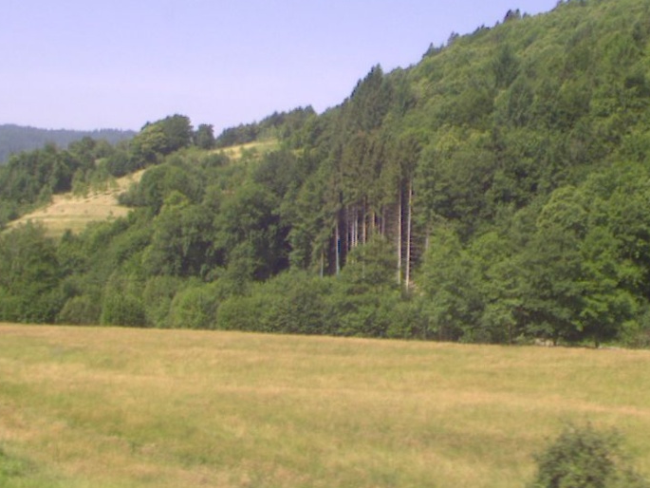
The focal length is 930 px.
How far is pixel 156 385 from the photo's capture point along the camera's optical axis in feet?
247

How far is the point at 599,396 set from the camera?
244 ft

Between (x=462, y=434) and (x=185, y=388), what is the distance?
27.4m

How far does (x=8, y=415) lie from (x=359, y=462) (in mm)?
27206

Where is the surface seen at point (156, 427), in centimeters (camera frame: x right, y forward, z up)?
(-1083, 5945, -1133)

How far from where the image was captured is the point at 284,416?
60731 millimetres

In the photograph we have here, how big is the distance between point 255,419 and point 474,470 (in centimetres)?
1647

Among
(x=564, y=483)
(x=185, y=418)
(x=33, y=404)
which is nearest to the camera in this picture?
(x=564, y=483)

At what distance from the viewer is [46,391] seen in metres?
72.2

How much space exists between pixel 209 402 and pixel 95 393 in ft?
35.0

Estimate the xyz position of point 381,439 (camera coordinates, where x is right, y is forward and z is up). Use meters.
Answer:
(3.36, 54.33, -11.08)

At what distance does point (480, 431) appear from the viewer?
54082 mm

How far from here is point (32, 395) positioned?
71.0m

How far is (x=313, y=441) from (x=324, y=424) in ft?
10.8

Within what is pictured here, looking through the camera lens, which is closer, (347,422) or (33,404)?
(347,422)

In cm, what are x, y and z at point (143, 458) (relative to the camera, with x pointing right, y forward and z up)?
(-1034, 5295, -1179)

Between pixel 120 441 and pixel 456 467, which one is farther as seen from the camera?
pixel 120 441

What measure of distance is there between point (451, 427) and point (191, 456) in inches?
608

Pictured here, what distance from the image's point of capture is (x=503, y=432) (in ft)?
178

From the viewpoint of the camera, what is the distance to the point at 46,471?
4481cm

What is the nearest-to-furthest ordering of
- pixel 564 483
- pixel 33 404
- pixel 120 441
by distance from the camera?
pixel 564 483 → pixel 120 441 → pixel 33 404

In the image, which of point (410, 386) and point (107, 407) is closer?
point (107, 407)

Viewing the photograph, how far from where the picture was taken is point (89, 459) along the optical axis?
51207mm
